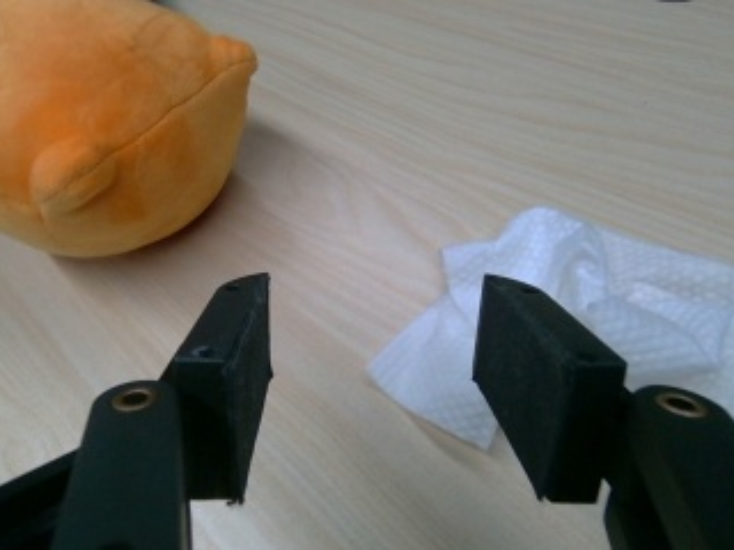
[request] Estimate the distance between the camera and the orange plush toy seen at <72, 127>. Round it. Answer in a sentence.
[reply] In this image, the depth of the orange plush toy seen at <72, 127> is roughly 16 cm.
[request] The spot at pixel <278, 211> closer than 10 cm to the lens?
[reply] No
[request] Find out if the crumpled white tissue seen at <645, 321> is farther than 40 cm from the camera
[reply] No
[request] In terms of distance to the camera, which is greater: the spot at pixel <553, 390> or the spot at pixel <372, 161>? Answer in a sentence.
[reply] Out of the spot at pixel <553, 390> and the spot at pixel <372, 161>, the one further from the camera is the spot at pixel <372, 161>.
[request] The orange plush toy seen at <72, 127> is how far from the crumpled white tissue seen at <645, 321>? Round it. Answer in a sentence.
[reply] The estimated distance from the orange plush toy seen at <72, 127> to the crumpled white tissue seen at <645, 321> is 19 cm.
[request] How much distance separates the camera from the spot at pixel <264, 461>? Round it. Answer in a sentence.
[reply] The camera sees the spot at pixel <264, 461> at a depth of 17 cm.
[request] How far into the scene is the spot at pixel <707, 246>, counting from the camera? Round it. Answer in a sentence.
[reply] The camera sees the spot at pixel <707, 246> at a depth of 21 cm.
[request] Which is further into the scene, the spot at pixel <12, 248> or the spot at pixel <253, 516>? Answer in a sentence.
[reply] Out of the spot at pixel <12, 248> and the spot at pixel <253, 516>, the one further from the camera is the spot at pixel <12, 248>.
